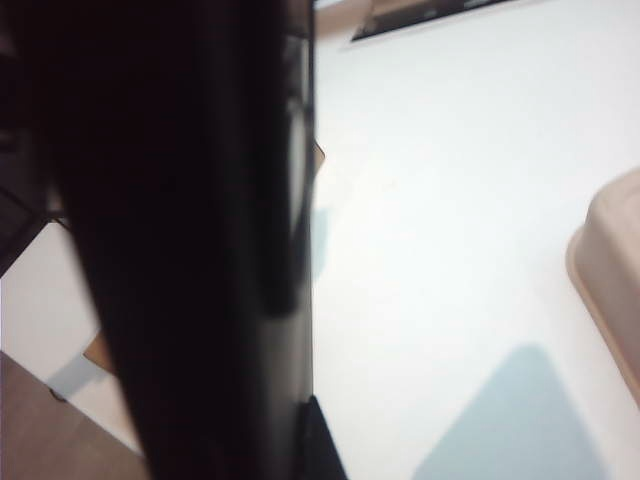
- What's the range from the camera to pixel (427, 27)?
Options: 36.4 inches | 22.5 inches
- 22.5 inches
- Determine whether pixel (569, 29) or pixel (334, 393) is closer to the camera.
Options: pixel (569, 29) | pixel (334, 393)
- pixel (334, 393)
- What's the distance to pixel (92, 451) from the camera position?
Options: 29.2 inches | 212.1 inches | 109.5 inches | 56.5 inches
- 56.5 inches
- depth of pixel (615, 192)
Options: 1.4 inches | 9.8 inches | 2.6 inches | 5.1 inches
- 9.8 inches
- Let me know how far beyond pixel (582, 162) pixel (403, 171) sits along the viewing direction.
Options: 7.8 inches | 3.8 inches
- 3.8 inches
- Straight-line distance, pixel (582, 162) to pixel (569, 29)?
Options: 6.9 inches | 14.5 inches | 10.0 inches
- 6.9 inches
